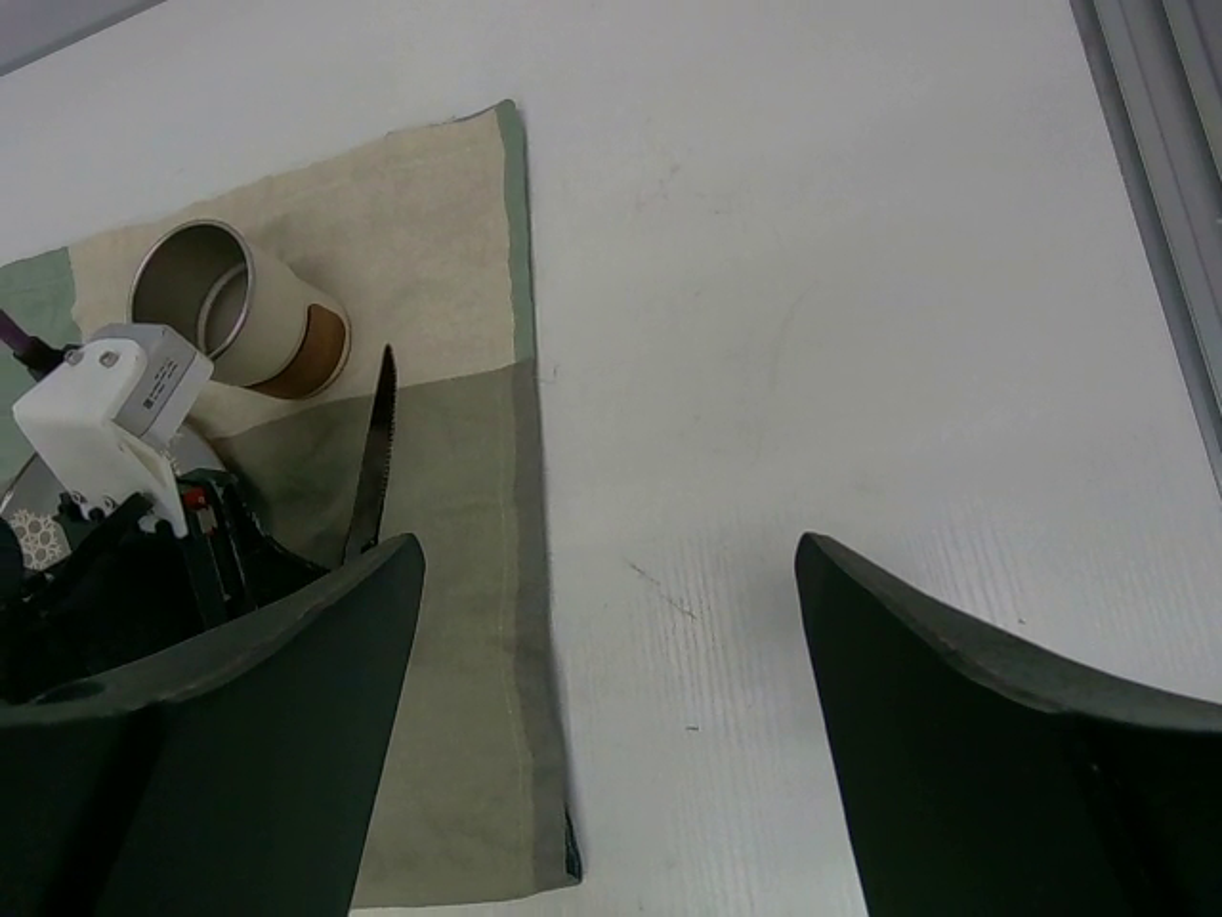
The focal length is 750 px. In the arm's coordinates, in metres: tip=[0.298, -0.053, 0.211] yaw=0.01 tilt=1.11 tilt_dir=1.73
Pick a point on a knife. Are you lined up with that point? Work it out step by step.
Knife: at (375, 459)
Going straight down, the gripper lands at: (742, 591)
Error right in the picture ≈ -0.191 m
Error up in the picture ≈ 0.073 m
Picture right, in the arm's axes = (cos(yaw), sin(yaw)) = (cos(0.01), sin(0.01)) = (1.000, 0.010)
Picture up, in the arm's axes = (-sin(yaw), cos(yaw)) = (-0.010, 1.000)
Move = error right × picture right + error up × picture up = -0.191 × (1.000, 0.010) + 0.073 × (-0.010, 1.000) = (-0.192, 0.071) m
New position = tip + move = (0.298, -0.053) + (-0.192, 0.071) = (0.106, 0.018) m
Length of the move = √((-0.192)² + 0.071²) = 0.205 m
Lined up (within 0.02 m)? 0.205 ≥ 0.02, so no
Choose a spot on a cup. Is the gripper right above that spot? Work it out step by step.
Cup: at (273, 335)
Going straight down, the gripper lands at: (742, 591)
Error right in the picture ≈ -0.215 m
Error up in the picture ≈ 0.125 m
Picture right, in the arm's axes = (cos(yaw), sin(yaw)) = (cos(0.01), sin(0.01)) = (1.000, 0.010)
Picture up, in the arm's axes = (-sin(yaw), cos(yaw)) = (-0.010, 1.000)
Move = error right × picture right + error up × picture up = -0.215 × (1.000, 0.010) + 0.125 × (-0.010, 1.000) = (-0.216, 0.123) m
New position = tip + move = (0.298, -0.053) + (-0.216, 0.123) = (0.082, 0.070) m
Length of the move = √((-0.216)² + 0.123²) = 0.249 m
Lined up (within 0.02 m)? 0.249 ≥ 0.02, so no
